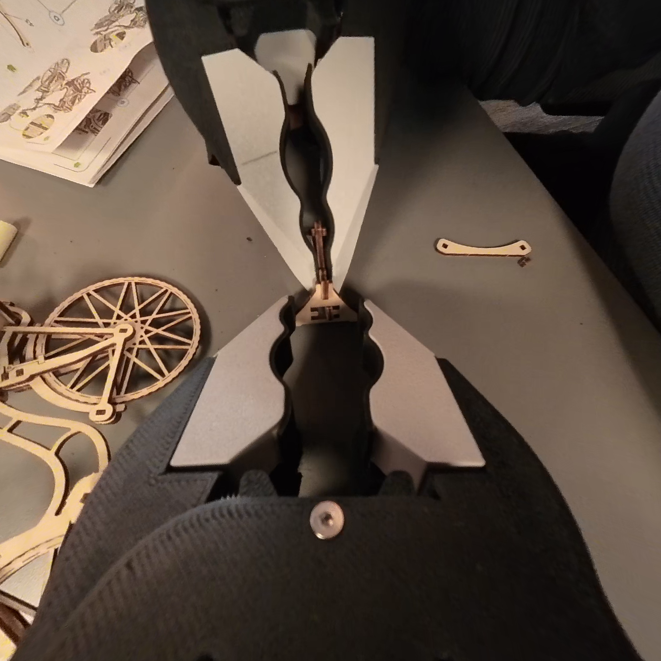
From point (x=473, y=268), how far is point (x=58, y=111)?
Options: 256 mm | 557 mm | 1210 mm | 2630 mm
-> 256 mm
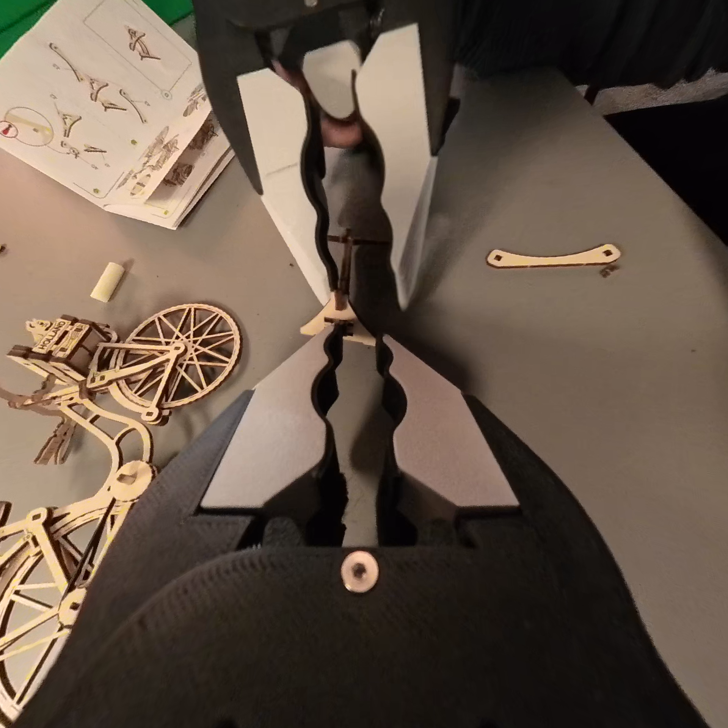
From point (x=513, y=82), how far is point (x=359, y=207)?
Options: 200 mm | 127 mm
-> 127 mm
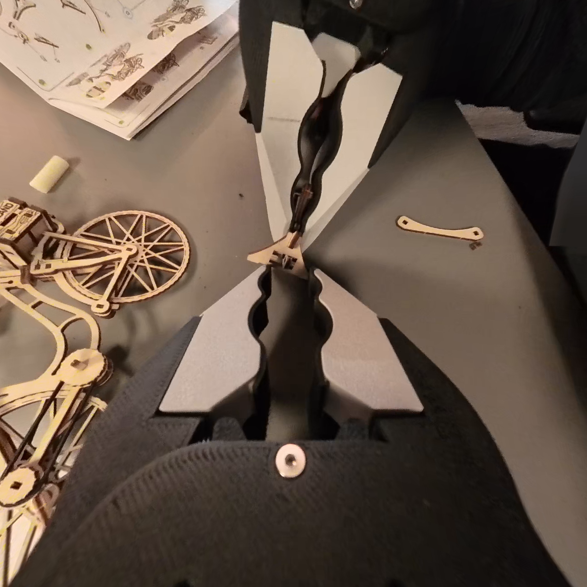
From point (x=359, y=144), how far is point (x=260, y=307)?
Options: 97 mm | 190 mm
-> 97 mm
